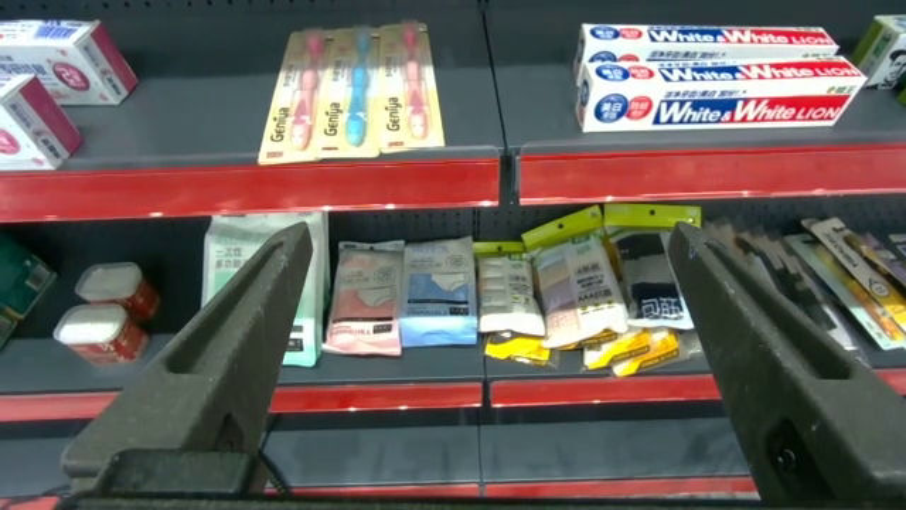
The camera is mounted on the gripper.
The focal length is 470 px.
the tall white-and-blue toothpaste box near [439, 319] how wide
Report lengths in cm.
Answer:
Somewhere near 10.9 cm.
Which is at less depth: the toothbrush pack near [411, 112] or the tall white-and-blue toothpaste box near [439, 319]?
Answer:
Should be the toothbrush pack.
